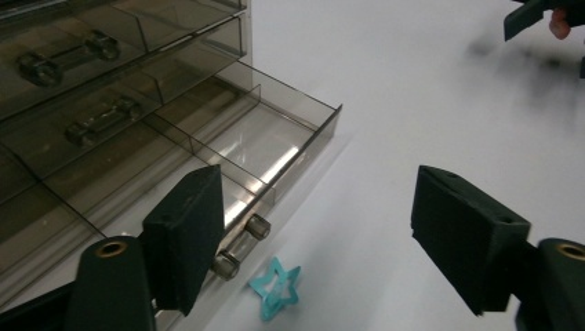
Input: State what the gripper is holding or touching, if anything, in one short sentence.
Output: The gripper isn't holding anything; its jaws are open and empty.
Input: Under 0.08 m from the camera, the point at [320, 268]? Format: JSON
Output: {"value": false}
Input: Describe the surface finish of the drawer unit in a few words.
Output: smooth, glossy, see-through smoky plastic
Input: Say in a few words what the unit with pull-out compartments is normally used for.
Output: storing and organizing small items
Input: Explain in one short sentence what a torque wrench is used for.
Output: A torque wrench is used to tighten bolts or nuts to a specific torque.
